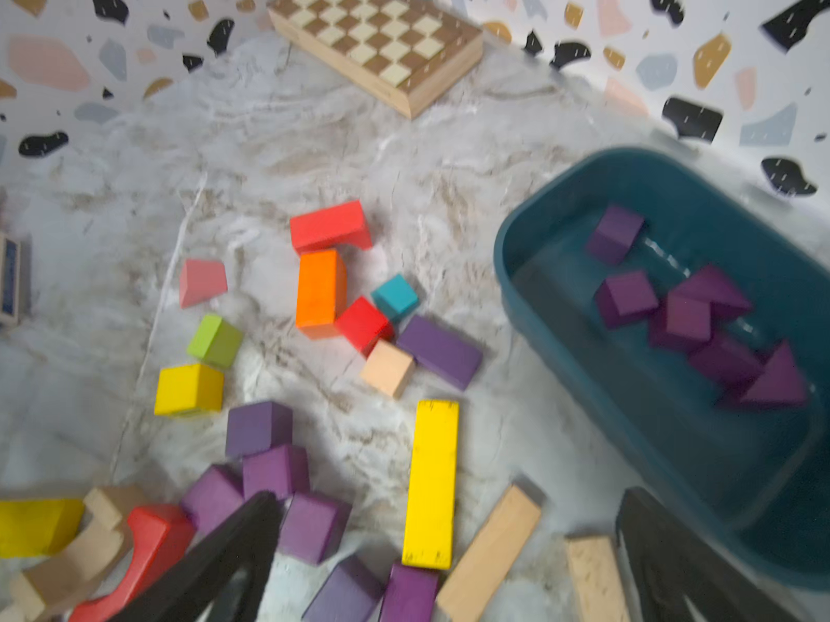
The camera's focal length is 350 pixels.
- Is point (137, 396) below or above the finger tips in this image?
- above
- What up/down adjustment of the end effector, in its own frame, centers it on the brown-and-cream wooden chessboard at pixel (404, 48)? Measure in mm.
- 154 mm up
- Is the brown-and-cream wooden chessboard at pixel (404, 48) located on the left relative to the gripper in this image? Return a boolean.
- true
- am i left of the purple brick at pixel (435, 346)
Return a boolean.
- false
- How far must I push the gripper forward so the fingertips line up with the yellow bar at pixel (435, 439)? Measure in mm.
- approximately 109 mm
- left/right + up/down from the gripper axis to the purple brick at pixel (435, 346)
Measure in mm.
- 14 mm to the left and 52 mm down
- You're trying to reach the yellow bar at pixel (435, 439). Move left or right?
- left
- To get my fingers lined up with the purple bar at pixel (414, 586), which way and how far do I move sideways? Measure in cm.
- 2.2 cm to the left
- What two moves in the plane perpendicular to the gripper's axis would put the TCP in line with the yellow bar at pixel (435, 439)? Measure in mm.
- 12 mm to the left and 89 mm down
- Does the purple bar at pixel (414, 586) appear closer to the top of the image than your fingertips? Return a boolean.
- false
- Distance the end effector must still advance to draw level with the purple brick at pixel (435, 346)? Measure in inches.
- approximately 6.2 in
